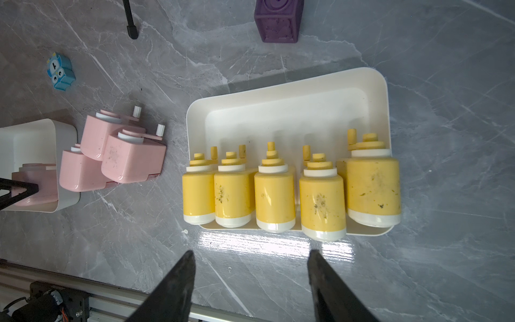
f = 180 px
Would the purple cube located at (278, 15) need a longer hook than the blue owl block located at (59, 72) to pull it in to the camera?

no

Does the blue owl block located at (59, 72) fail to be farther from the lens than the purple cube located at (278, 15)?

no

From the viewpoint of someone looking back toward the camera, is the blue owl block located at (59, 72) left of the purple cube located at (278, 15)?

no

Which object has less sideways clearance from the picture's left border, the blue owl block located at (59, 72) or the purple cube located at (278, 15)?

the blue owl block

